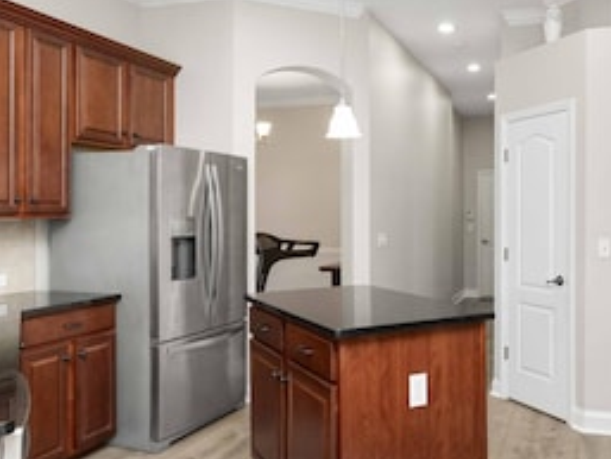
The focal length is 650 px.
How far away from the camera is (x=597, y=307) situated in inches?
151

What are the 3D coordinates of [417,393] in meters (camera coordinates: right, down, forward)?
(0.43, 0.62, 2.42)

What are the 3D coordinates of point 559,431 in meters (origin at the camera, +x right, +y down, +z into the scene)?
(1.62, 1.28, 3.93)

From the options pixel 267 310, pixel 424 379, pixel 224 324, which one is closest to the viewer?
pixel 424 379

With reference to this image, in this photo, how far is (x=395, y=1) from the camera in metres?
4.97

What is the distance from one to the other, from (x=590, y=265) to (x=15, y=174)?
11.0 ft

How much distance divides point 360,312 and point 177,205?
175 centimetres

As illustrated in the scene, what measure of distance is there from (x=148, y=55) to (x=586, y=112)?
9.49 feet

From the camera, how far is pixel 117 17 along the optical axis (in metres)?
4.88

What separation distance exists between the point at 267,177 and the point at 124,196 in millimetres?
5689

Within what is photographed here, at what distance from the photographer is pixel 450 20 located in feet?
17.7

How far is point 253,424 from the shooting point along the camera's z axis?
10.9ft

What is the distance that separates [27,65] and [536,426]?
3.71 meters

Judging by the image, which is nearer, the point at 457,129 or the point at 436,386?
the point at 436,386

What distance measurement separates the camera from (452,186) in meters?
9.06

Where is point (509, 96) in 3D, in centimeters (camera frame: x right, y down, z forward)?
(153, -98, 460)

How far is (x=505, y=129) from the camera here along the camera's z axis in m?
4.65

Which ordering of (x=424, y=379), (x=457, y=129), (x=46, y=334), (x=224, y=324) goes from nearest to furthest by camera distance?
(x=424, y=379) → (x=46, y=334) → (x=224, y=324) → (x=457, y=129)

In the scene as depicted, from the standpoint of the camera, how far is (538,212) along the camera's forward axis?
14.2 ft

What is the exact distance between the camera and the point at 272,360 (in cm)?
299

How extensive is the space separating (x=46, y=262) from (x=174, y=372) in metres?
1.11

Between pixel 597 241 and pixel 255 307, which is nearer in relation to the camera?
pixel 255 307

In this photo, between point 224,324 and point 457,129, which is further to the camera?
point 457,129
